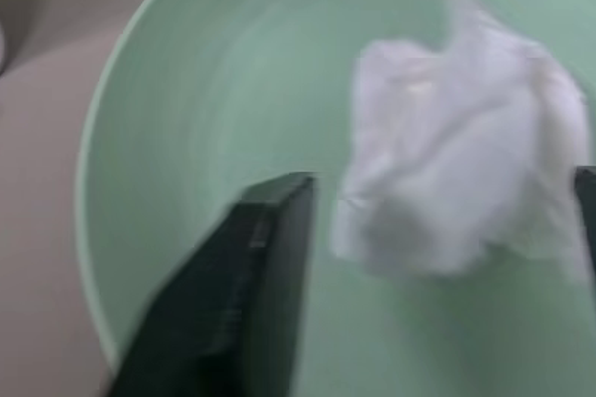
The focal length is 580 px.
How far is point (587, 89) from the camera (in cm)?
18.7
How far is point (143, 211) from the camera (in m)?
0.140
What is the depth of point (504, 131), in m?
0.134
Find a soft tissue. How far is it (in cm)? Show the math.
Position in the image: (463, 153)
Edge pixels: (352, 129), (589, 138)
Span in the image = sqrt((589 - 352)**2 + (138 - 129)**2) = 237 px
Physical span ~ 6.0 cm
Depth = focal length * physical span / span in the image = 580 * 6.0 / 237 = 14.7 cm
